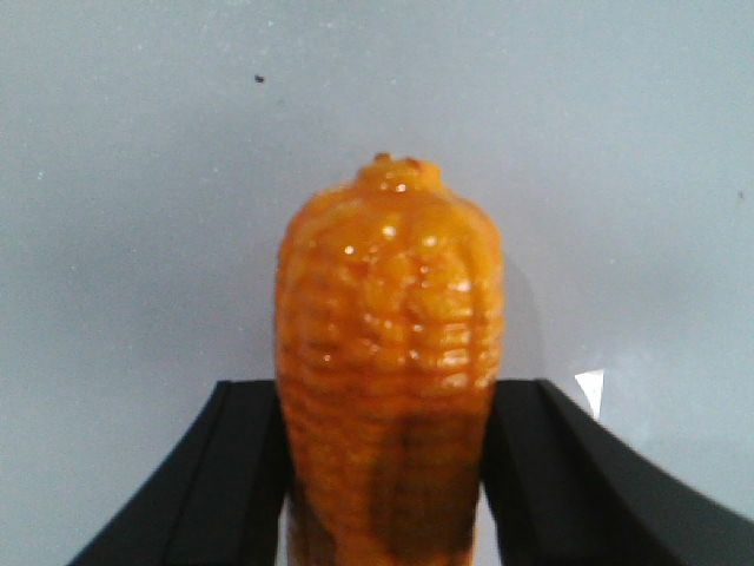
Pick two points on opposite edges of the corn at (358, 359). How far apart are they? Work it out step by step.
Real size ≈ 3.9 cm
Edges: (276, 359), (498, 359)
Apparent size = 498 − 276 = 222 px
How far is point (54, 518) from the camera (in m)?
0.16
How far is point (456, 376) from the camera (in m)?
0.10
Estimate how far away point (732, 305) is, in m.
0.13
